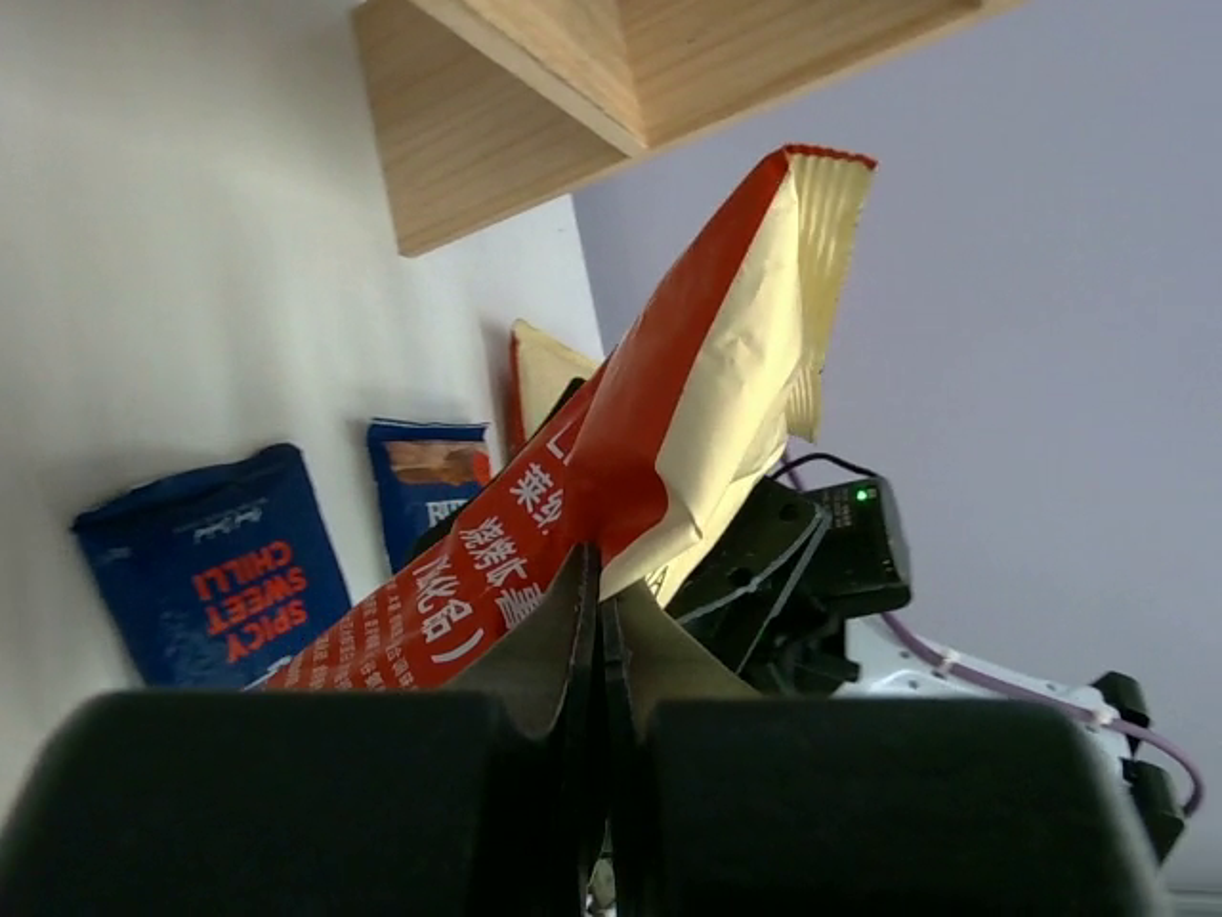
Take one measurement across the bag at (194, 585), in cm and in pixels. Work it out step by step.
Physical size ≈ 11.6 cm
Opposite edges: (111, 614), (328, 540)
Size in pixels = √((328 - 111)² + (614 - 540)²) = 229 px
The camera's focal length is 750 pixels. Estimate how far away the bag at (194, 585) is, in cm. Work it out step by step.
Distance from the camera = focal length × physical size / size in pixels = 750 × 11.6 / 229 = 38.0 cm
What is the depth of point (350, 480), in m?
0.483
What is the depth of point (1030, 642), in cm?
77.2
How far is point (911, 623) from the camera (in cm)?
81.9
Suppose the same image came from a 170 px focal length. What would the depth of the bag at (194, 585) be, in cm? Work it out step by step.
Distance from the camera = focal length × physical size / size in pixels = 170 × 11.6 / 229 = 8.6 cm
